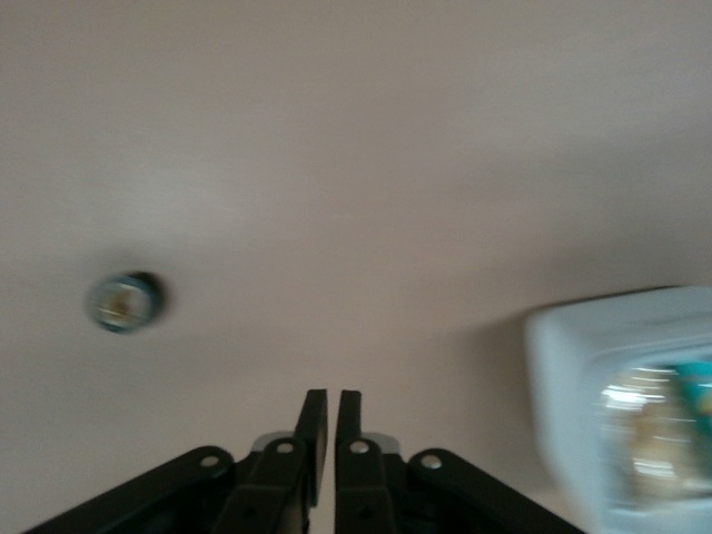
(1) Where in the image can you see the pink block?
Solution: not found
(2) Distance between the spot at pixel 664,161 and the spot at pixel 382,30 please
Give it in meters.
Solution: 0.236
(3) Any bin in view?
Solution: yes
(4) What's the straight distance from the spot at pixel 536,346 over to the spot at pixel 35,130? Give it in meters.
Solution: 0.439
